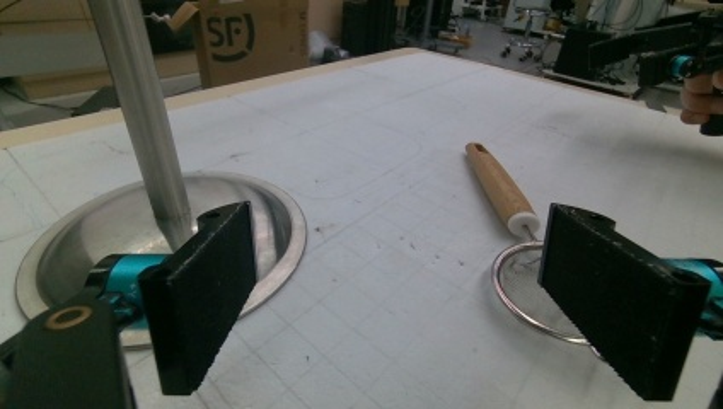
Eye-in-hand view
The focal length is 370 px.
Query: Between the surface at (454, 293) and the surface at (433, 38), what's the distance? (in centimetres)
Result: 415.9 cm
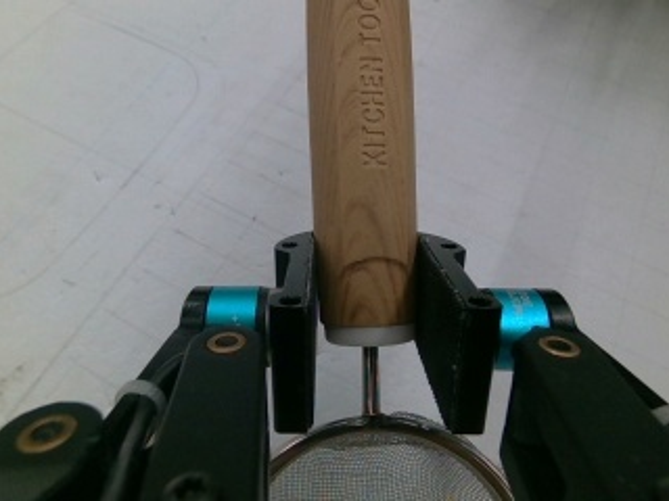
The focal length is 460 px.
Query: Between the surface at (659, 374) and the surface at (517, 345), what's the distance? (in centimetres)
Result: 13.6 cm
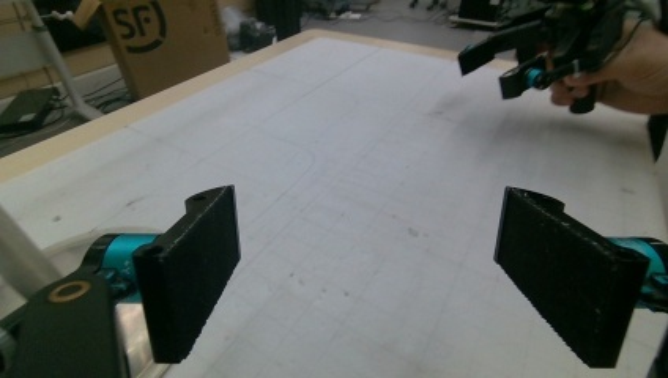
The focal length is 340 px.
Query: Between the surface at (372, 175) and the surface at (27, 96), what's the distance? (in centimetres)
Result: 237.6 cm
